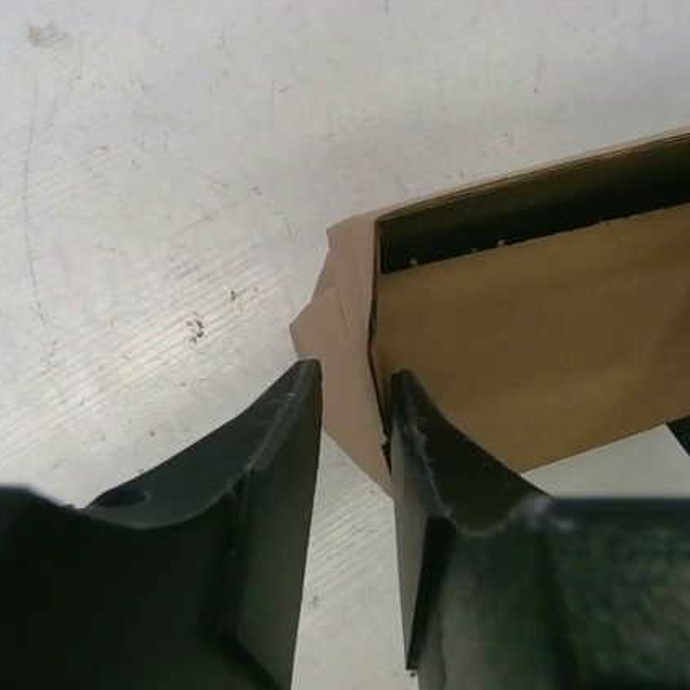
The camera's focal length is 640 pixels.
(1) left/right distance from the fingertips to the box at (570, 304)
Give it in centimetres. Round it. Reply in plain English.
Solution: The left/right gap between the gripper fingers and the box at (570, 304) measures 6 cm right.
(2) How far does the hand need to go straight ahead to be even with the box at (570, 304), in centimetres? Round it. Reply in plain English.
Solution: The axial distance from the jaws to the box at (570, 304) is 4 cm.
